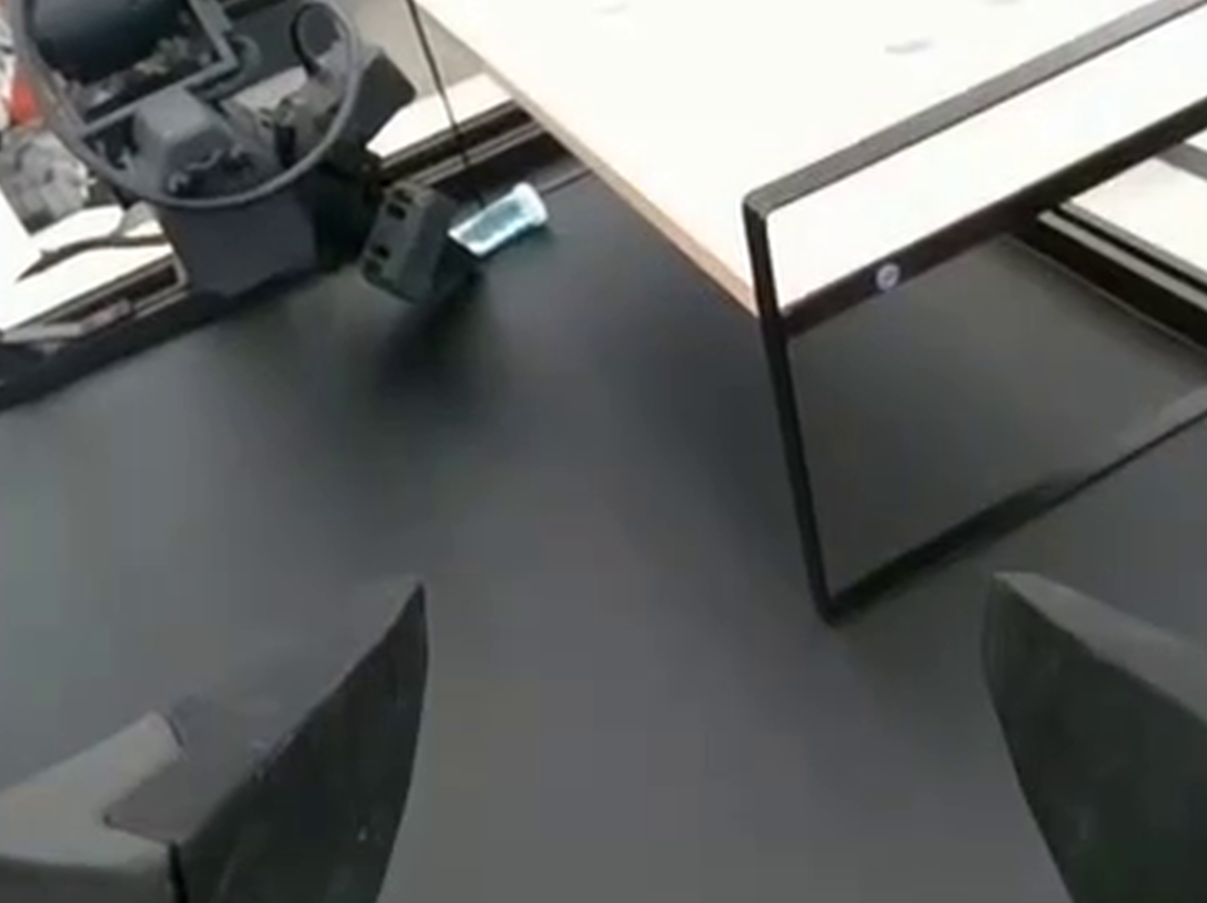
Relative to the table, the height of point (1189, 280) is 0.017 m.
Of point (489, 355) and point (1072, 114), point (489, 355) is lower.
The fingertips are 0.235 m off the table.
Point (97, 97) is 0.182 m above the table.
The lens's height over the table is 0.321 m.
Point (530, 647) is 0.000 m above the table.
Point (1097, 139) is 0.146 m above the table.
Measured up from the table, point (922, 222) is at 0.146 m.
